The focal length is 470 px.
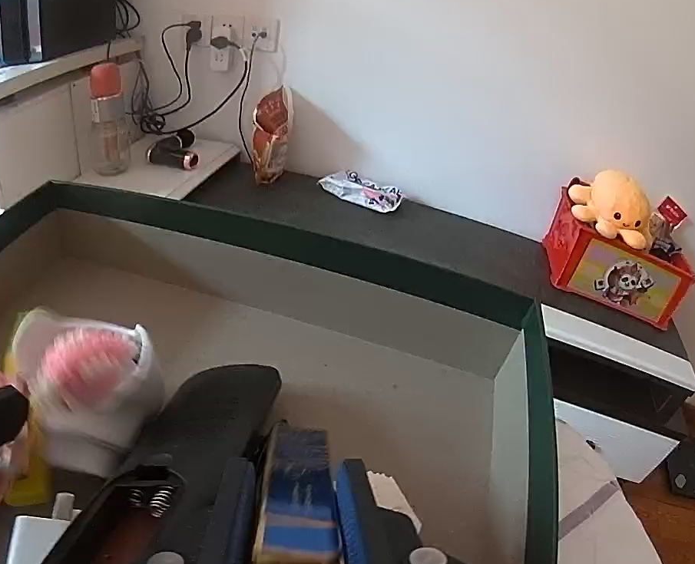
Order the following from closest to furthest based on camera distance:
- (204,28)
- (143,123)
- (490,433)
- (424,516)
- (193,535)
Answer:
(193,535), (424,516), (490,433), (204,28), (143,123)

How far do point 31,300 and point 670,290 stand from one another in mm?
1124

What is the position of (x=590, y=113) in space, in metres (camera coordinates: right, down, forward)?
(0.563, -0.405, 0.945)

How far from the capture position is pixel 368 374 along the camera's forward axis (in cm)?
23.2

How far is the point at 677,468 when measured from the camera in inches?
43.40

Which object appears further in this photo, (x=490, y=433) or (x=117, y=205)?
(x=117, y=205)

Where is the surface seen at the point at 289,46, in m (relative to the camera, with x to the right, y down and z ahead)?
(-0.121, -0.565, 1.022)

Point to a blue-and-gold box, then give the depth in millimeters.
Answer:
(297,514), 94 millimeters

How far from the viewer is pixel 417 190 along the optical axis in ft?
3.807

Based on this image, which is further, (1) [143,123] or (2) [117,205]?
(1) [143,123]

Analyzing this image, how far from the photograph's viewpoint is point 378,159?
114.0 cm

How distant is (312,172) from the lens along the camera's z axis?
3.914 ft

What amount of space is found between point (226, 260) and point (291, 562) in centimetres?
18.4

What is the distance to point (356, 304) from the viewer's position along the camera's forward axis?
9.47 inches

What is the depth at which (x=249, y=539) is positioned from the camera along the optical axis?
87 mm

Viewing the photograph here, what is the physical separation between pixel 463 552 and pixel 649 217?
959 millimetres

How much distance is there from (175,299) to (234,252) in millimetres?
46

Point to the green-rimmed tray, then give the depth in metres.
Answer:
(535, 445), 0.160 metres

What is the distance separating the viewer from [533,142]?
40.20 inches
